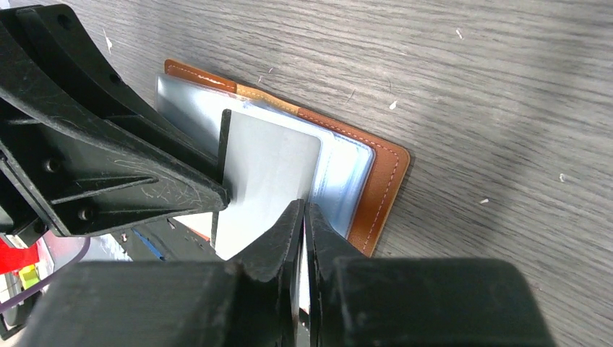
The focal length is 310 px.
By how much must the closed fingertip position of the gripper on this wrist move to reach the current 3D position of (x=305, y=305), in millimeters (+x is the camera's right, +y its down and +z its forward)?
(1, 55, 22)

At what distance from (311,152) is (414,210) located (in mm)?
50

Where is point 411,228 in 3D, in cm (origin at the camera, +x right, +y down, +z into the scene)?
(4.3, 2.3, 13.0)

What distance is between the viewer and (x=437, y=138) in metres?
0.117

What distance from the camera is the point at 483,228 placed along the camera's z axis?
0.113m

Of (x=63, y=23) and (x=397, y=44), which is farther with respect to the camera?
(x=63, y=23)

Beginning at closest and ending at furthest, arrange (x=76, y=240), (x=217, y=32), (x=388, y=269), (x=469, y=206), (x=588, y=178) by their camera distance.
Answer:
(x=388, y=269), (x=588, y=178), (x=469, y=206), (x=217, y=32), (x=76, y=240)

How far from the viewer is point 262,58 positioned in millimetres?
164

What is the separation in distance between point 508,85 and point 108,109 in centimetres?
17.5

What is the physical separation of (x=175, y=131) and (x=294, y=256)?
0.111 meters

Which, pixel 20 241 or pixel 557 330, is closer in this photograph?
pixel 557 330

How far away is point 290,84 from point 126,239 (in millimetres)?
265

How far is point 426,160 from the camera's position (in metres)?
0.121

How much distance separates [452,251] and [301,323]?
0.350 feet

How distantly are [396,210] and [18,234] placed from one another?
0.172 m

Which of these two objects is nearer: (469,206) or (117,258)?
(469,206)

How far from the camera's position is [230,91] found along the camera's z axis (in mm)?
175

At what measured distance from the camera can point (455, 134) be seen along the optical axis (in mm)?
113

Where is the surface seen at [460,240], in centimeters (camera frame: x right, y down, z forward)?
(5.8, 2.5, 11.9)

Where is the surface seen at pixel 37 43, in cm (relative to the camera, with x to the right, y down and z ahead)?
(-12.5, -6.1, 14.3)

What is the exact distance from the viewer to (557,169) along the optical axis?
97mm

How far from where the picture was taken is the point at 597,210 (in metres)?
0.093

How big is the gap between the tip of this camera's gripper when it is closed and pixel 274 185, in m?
0.019

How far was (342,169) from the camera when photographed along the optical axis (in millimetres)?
136

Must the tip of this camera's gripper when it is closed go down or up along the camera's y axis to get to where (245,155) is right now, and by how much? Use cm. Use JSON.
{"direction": "up", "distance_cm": 2.7}

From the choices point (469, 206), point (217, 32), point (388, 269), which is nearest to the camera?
point (388, 269)

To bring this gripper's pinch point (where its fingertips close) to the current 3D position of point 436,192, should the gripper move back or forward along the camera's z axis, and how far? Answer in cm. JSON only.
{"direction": "back", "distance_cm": 2.8}
